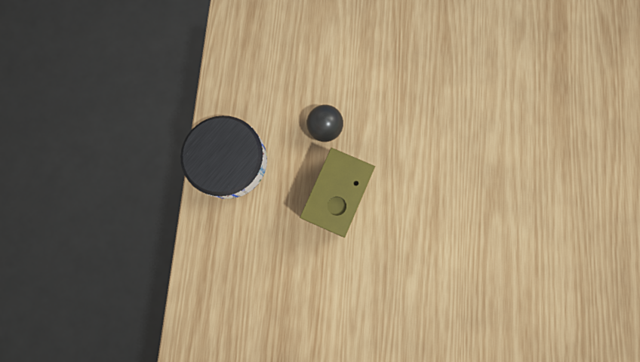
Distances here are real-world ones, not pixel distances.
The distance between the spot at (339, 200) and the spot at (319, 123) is 3 inches.
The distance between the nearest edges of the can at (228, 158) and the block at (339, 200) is 2 inches.
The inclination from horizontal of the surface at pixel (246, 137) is 0°.
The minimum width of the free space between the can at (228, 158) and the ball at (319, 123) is 2 inches.
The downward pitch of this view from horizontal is 82°.
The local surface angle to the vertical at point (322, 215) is 90°.
